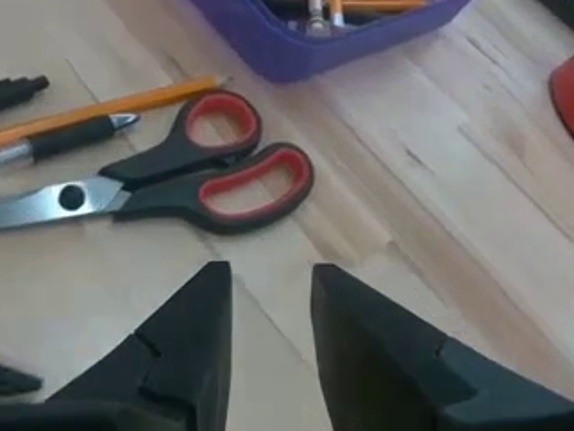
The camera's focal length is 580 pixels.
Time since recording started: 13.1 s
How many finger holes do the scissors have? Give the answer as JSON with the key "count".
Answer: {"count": 2}
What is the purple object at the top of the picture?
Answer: A purple open container
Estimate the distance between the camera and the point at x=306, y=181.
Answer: 28 cm
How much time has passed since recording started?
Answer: 13.1 s have passed since recording started.
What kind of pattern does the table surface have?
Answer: The table surface has a light wood-grain pattern with streaks running diagonally.
